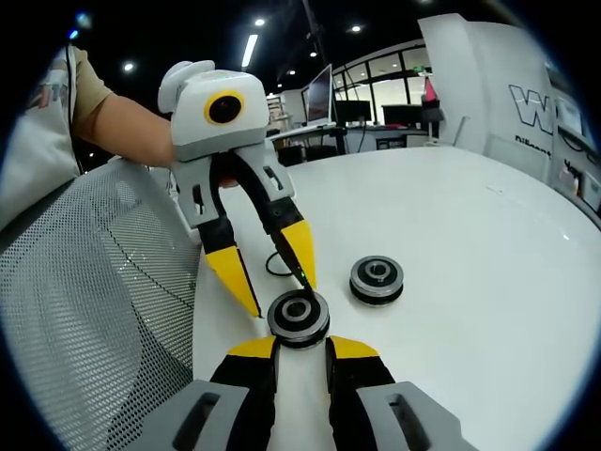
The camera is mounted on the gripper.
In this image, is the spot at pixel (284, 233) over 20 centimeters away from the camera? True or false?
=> false
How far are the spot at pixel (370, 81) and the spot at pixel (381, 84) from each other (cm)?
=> 27.4 centimeters
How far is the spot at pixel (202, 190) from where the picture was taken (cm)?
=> 12.3 centimeters
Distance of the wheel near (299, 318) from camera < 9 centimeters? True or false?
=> false
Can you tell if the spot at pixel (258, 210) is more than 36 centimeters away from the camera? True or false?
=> false
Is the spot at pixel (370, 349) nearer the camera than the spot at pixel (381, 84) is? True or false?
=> true
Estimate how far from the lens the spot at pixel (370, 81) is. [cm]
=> 267.2 centimeters
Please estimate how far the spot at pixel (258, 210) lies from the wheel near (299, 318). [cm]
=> 8.5 centimeters
